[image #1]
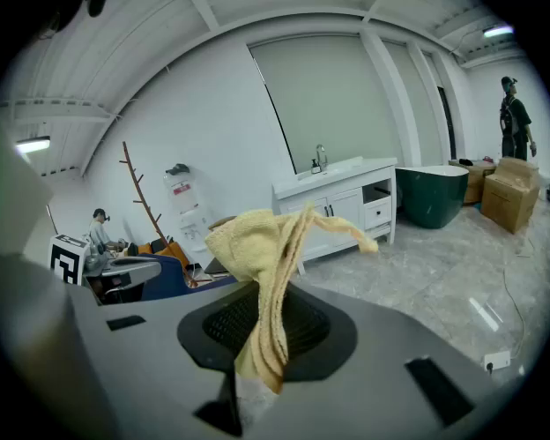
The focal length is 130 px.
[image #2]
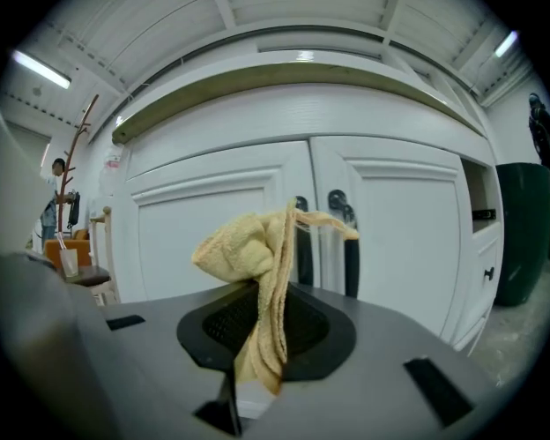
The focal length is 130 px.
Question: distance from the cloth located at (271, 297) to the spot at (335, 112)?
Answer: 20.7 centimetres

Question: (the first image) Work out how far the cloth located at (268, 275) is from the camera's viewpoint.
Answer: 9.5 centimetres

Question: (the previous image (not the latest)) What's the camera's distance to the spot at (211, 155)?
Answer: 126.0 centimetres

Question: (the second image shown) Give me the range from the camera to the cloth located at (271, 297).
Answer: 9.7 centimetres

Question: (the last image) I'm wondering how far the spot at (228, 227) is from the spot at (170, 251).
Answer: 10.5 centimetres

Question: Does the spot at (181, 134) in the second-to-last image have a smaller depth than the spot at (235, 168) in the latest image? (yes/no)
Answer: no

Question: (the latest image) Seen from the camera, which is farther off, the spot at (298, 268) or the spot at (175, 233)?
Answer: the spot at (175, 233)

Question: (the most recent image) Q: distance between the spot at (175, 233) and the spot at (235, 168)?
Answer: 10.7 centimetres

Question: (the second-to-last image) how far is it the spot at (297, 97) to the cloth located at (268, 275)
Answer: 176.1 centimetres

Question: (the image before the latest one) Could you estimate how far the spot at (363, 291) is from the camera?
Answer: 82.4 centimetres

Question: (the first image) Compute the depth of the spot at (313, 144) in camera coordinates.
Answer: 132.3 centimetres

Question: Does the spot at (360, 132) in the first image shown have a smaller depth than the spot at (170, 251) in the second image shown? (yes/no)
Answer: no

